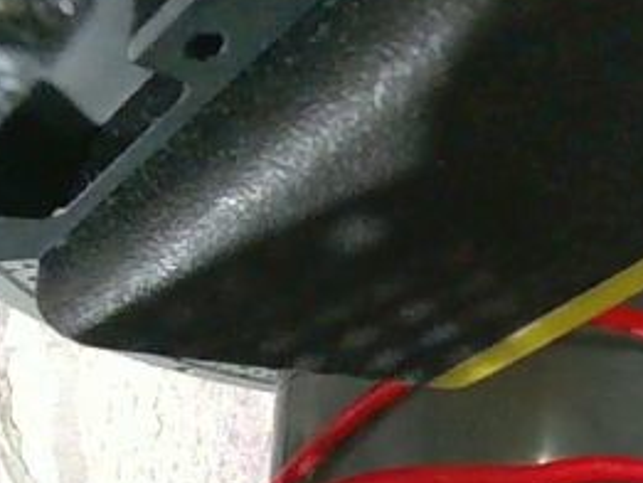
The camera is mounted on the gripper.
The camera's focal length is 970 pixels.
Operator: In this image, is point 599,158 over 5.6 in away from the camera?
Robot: nope
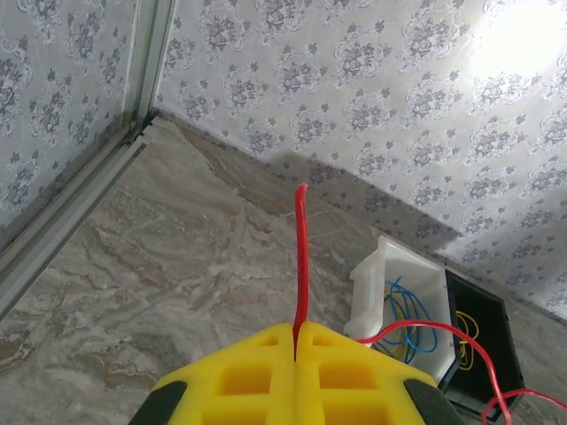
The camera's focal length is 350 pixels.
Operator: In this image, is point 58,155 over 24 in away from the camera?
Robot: nope
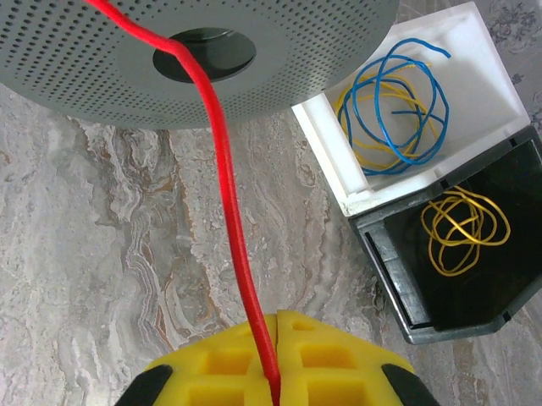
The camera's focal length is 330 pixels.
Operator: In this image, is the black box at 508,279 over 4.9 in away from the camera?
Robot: yep
